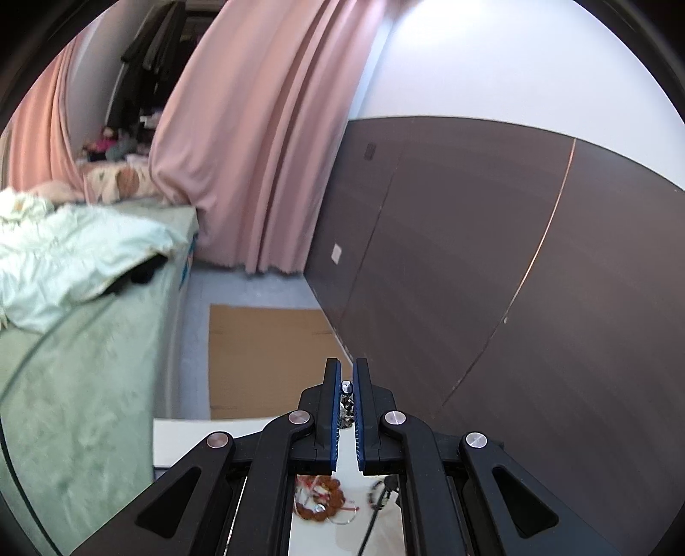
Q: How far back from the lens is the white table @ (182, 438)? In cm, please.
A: 32.2 centimeters
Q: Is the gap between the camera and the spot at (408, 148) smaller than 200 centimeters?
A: yes
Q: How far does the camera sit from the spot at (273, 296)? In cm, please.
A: 162.6 centimeters
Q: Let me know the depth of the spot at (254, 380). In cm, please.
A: 102.0 centimeters
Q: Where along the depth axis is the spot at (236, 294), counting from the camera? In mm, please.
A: 1503 millimeters
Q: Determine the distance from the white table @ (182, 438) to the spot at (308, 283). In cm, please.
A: 157.7 centimeters
